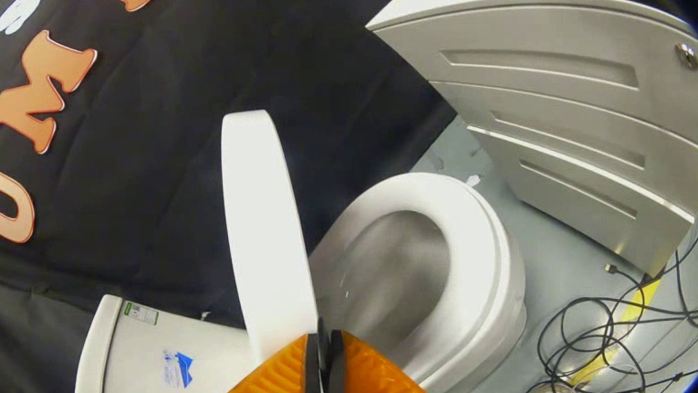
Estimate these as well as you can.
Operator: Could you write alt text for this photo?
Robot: A white toilet with its lid raised stands in front of a black cloth, near a grey drawer unit and a tangle of cables.
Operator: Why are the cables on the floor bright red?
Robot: They're black, not red.
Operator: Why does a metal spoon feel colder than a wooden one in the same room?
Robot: Metal conducts heat away from your hand faster than wood does, so it feels colder even at the same temperature.
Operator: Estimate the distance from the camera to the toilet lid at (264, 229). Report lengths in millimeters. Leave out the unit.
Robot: 136
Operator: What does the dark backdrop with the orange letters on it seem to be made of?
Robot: It seems to be made of black fabric, with visible creases.
